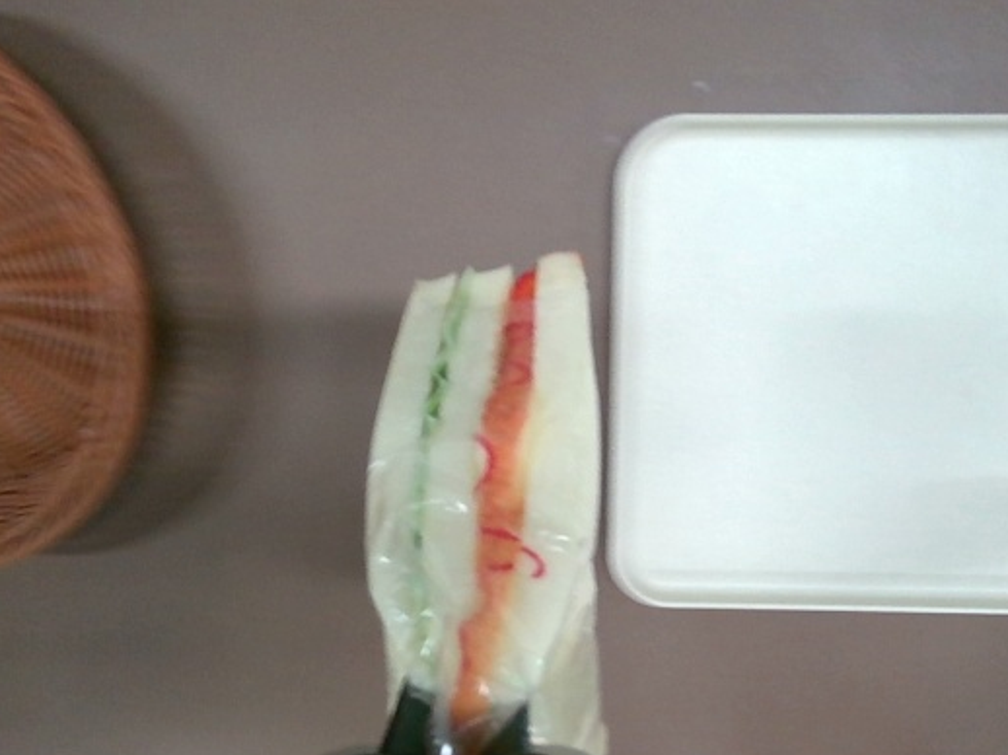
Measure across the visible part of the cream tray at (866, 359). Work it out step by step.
True span ~ 27.2 cm
Edges: (892, 117), (892, 610)
Apparent span = 610 - 117 = 493 px
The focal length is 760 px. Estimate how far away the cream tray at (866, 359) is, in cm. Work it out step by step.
Distance = focal length * true span / apparent span = 760 * 27.2 / 493 = 41.9 cm
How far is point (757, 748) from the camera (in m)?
0.479
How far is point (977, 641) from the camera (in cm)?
45.0
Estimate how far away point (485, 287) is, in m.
0.194
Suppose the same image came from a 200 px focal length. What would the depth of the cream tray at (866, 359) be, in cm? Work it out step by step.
Distance = focal length * true span / apparent span = 200 * 27.2 / 493 = 11.0 cm
